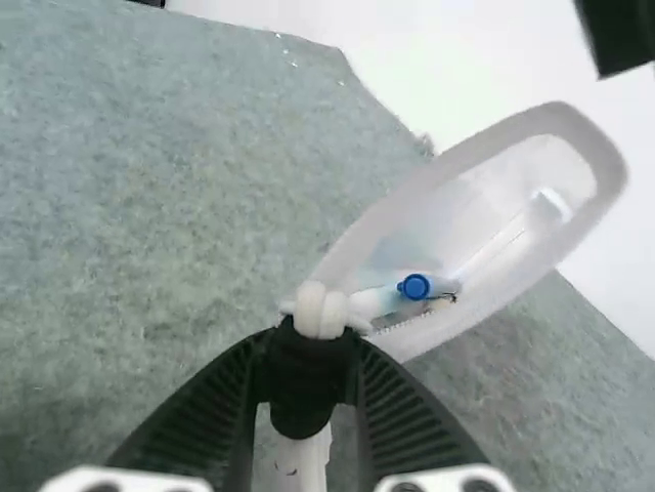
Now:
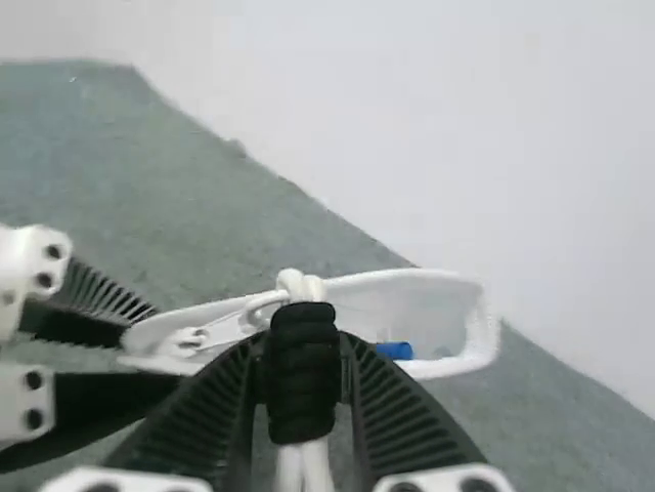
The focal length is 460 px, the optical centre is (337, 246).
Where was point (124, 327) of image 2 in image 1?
moved
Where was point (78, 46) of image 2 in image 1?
[295, 23]
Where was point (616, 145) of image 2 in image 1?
out of view
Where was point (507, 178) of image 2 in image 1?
out of view
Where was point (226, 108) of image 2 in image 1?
[427, 104]
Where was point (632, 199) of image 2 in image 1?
out of view
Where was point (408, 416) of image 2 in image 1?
on the gripper
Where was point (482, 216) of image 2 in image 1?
out of view
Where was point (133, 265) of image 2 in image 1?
[316, 239]
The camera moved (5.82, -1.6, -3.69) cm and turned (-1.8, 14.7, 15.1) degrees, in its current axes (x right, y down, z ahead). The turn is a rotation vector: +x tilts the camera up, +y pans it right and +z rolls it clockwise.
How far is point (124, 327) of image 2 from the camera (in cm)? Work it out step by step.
Same point in image 1: it moved, so can't triangulate
Estimated depth ≈ 18.0 cm
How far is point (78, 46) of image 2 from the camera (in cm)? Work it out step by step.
Same point in image 1: (295, 23)
Lens distortion: small
With the camera's turn undone = (295, 23) rotated by (1.8, -14.7, -15.1) degrees = (104, 24)
Parallax in x = 104 − 78 = 26 px
Pixels from centre = 104 − 337 = -233 px
Depth = (focal length × move right − pixels from centre × move ahead) / parallax = (460 × 5.82 − (-233) × (-3.69)) / 26 = (2677.2 − 859.77) / 26 = 1817.43 / 26 = 69.9 cm
